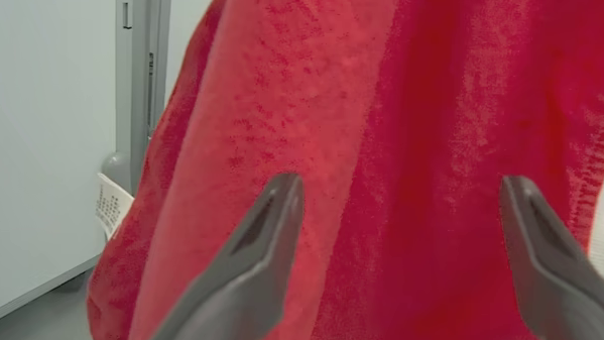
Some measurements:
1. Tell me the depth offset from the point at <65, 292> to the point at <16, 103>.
roughly -252mm
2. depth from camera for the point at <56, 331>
roughly 794mm
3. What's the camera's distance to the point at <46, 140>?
roughly 666mm
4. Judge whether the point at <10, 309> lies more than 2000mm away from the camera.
no
